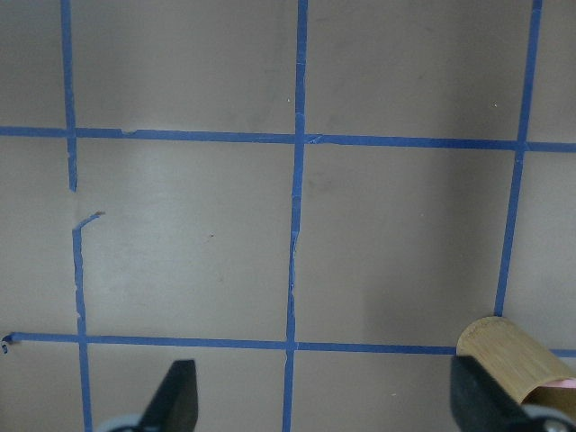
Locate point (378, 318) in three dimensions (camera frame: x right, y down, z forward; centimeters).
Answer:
(10.3, 11.9, 48.8)

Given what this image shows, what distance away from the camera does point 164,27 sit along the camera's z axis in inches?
16.91

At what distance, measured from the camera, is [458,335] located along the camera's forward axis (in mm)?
492

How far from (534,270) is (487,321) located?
0.079m

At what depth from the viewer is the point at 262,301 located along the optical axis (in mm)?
485

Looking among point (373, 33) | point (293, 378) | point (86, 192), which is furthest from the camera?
point (293, 378)

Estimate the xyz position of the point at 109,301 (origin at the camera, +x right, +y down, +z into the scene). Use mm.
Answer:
(-210, 99, 486)

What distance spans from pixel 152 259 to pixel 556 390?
44.4 cm

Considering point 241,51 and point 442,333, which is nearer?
point 241,51

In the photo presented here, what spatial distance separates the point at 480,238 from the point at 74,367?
19.68 inches

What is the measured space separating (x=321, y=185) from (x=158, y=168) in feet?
0.587

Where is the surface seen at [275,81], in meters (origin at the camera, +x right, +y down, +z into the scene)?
(-0.015, -0.141, 0.439)

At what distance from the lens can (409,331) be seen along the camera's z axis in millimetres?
491

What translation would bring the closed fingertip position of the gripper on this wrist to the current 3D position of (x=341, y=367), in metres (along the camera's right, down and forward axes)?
(0.050, 0.123, 0.340)

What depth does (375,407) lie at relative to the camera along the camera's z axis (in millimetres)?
510

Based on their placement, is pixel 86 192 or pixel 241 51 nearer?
pixel 241 51

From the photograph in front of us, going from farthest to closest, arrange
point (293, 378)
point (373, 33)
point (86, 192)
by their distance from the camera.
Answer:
1. point (293, 378)
2. point (86, 192)
3. point (373, 33)

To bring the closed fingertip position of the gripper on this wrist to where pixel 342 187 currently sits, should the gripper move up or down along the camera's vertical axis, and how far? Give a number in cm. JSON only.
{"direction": "up", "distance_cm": 8.9}

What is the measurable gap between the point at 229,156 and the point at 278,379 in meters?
0.271

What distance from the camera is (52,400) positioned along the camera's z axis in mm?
512

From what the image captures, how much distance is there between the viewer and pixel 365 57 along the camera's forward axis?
0.434m

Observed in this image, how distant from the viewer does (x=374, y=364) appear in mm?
499

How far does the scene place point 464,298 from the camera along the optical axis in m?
0.483

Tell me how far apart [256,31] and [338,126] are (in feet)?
0.425

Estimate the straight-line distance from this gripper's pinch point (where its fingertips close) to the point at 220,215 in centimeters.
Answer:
32.4

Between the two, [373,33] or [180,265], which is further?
[180,265]

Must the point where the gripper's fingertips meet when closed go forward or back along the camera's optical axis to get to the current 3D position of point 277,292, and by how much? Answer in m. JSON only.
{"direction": "forward", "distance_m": 0.323}
